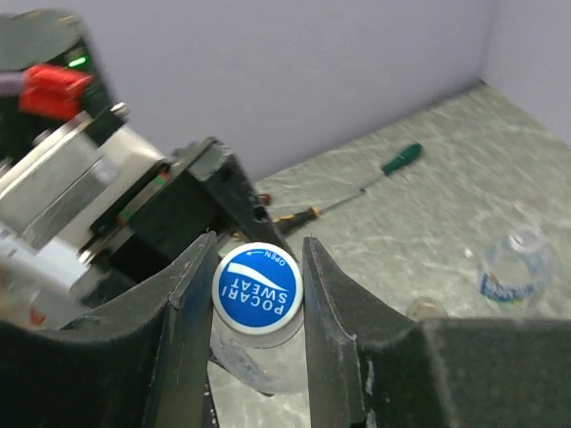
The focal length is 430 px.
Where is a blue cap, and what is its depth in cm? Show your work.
Location: (256, 287)
Edges: (258, 242), (258, 335)
Size in pixels = 335 - 242 = 93 px
Physical size: about 2.8 cm
Distance = focal length * physical size / size in pixels = 430 * 2.8 / 93 = 12.9 cm
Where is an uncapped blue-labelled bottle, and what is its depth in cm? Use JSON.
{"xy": [514, 272], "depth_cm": 46.1}
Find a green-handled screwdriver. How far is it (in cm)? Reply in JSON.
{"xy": [403, 158], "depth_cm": 77.9}
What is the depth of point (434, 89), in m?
0.882
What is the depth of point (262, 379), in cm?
22.8
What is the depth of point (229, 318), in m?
0.129
